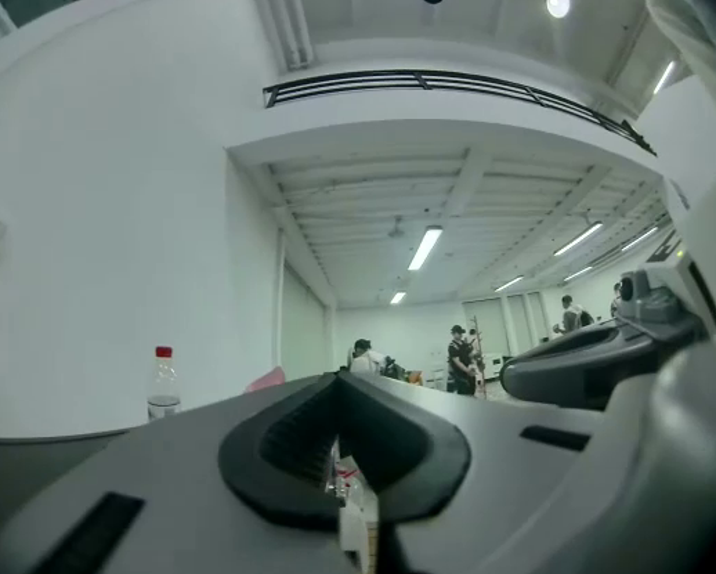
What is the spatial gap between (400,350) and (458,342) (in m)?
2.15

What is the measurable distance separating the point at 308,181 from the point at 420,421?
2.11 metres

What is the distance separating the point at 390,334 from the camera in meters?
5.75

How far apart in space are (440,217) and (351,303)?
3785 mm

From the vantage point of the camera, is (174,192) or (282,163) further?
(282,163)

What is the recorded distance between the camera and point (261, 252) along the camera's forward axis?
171.2cm

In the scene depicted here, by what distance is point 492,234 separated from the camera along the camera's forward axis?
3078 millimetres

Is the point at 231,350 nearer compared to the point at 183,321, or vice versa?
the point at 183,321

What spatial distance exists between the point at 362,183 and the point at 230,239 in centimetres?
134.5

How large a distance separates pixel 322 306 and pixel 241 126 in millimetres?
4440

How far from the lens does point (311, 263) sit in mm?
3323

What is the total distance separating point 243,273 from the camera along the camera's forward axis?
1.40m

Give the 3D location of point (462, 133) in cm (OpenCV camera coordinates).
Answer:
(75.8, -103.8, 116.9)

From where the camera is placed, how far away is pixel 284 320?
8.442ft

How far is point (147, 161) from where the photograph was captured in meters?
0.52

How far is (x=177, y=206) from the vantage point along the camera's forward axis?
73.8 cm

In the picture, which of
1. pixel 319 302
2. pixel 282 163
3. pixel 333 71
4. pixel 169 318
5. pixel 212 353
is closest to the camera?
pixel 169 318

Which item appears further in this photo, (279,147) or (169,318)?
(279,147)

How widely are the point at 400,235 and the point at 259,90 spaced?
7.266 ft

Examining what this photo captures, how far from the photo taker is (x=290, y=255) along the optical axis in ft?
8.95

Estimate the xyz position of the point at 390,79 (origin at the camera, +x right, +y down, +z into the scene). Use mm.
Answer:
(394, -2049, 1514)

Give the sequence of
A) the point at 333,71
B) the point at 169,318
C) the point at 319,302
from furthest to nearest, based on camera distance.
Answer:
the point at 319,302
the point at 333,71
the point at 169,318

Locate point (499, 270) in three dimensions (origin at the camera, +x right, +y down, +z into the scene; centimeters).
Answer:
(310.2, -30.6, 418.3)
